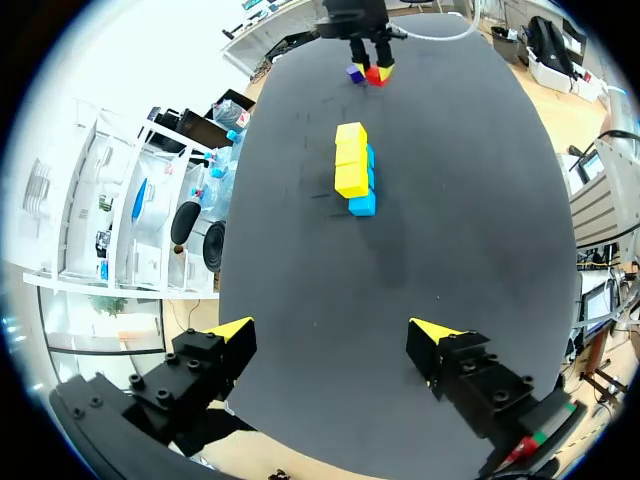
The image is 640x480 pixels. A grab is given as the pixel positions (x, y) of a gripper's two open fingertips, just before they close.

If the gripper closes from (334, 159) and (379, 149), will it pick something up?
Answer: Yes

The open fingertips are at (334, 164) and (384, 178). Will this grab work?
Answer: Yes

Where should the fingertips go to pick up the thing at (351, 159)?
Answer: [[333, 167], [382, 160]]

